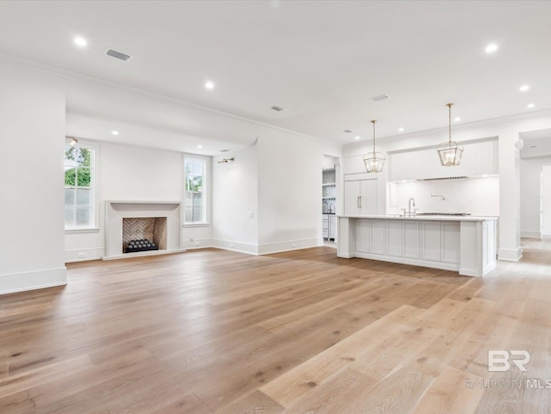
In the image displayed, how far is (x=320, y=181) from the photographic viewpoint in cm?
853

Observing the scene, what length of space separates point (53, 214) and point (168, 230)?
349 cm

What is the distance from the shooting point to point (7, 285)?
151 inches

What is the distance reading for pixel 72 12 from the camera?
297 cm

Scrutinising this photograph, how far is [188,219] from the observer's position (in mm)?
8238

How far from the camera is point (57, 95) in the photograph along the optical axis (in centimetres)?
425

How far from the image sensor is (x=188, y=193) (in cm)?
826

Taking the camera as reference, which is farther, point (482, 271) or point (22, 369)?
point (482, 271)

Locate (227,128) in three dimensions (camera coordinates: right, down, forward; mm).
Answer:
(-1060, -1717, 6409)

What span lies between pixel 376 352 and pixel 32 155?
487cm

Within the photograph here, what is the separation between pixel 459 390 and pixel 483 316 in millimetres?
1583

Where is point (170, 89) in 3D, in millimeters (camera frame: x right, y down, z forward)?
(-1769, -1983, 4951)

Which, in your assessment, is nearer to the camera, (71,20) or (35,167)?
(71,20)

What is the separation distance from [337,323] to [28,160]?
4.52 meters

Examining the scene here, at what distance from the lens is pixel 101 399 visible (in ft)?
5.55

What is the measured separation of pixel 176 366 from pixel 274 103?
4778 millimetres

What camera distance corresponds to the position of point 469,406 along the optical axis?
1633 millimetres

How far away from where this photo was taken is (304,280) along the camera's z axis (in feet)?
14.8

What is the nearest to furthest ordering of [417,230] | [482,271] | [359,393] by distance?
1. [359,393]
2. [482,271]
3. [417,230]

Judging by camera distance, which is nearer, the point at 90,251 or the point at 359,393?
the point at 359,393

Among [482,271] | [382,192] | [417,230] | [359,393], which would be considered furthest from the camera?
[382,192]

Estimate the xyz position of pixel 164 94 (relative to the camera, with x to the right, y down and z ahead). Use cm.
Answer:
(-197, -198, 517)

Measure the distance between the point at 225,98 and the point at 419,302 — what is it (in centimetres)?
450
